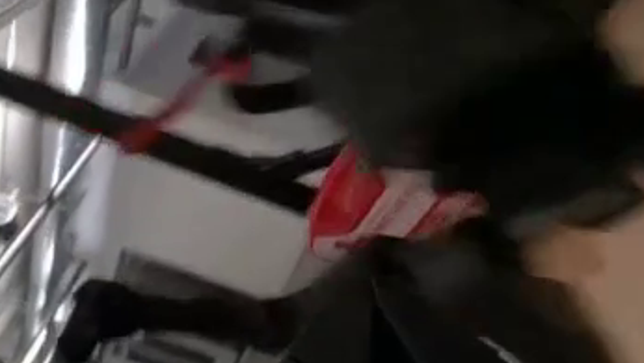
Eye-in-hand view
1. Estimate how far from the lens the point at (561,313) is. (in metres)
Around 0.167 metres.
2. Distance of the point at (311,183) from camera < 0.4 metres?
Nope.
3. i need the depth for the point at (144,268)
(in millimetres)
Around 4586 millimetres.
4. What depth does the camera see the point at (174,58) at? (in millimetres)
Around 4766 millimetres.
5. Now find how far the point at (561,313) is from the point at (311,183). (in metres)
Around 0.552 metres.
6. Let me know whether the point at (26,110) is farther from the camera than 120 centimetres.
Nope.
